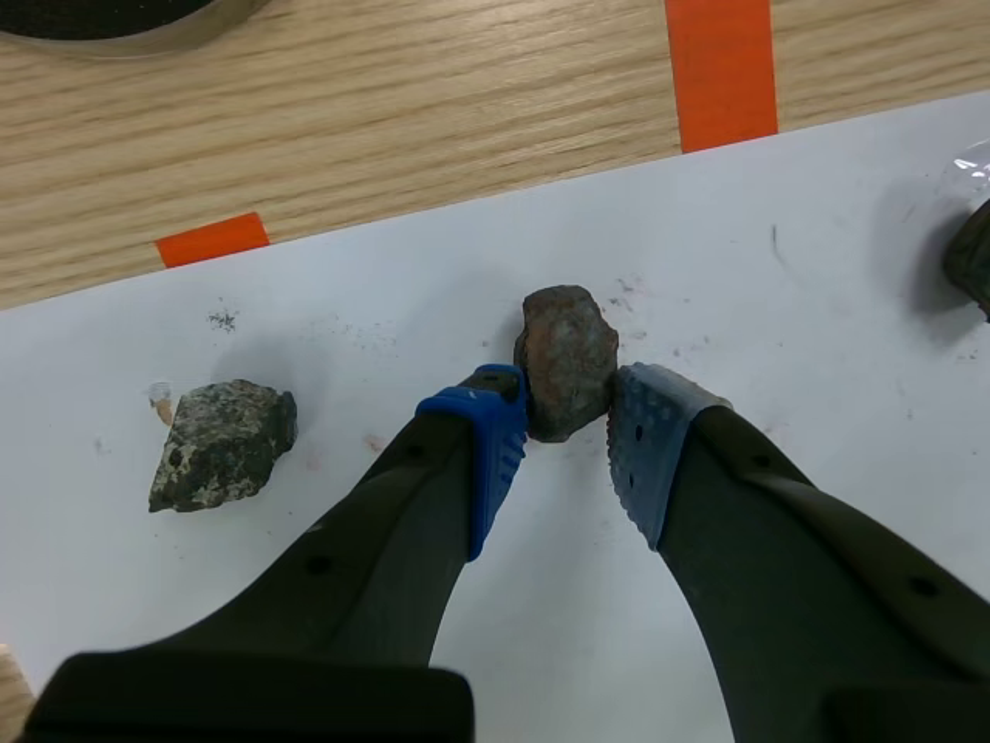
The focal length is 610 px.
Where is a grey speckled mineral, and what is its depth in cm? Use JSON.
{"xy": [221, 443], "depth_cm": 10.2}
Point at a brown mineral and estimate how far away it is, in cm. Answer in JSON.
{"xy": [568, 361], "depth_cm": 12.8}
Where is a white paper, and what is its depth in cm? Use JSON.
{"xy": [805, 310], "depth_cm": 13.1}
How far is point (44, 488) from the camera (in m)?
0.122
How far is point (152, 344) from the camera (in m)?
0.116
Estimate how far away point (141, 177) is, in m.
0.108
